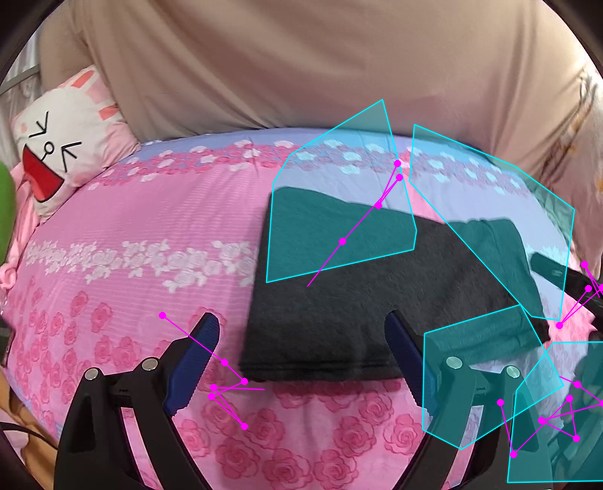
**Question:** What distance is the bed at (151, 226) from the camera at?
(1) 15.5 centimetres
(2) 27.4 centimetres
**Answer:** (2)

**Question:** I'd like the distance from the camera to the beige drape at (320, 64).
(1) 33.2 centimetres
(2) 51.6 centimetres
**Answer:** (1)

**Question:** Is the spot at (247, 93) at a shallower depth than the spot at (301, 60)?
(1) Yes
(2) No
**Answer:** (2)

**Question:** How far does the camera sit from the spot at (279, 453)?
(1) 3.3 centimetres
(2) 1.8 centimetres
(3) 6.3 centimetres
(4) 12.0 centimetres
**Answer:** (4)

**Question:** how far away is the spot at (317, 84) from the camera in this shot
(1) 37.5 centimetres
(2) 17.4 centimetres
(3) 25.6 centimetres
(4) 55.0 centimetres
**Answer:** (1)

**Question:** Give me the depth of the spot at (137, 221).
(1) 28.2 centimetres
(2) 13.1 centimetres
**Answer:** (1)

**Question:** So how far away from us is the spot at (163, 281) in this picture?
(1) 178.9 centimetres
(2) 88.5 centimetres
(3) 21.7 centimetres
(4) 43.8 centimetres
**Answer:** (3)

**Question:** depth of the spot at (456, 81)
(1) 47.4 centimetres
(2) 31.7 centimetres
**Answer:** (2)

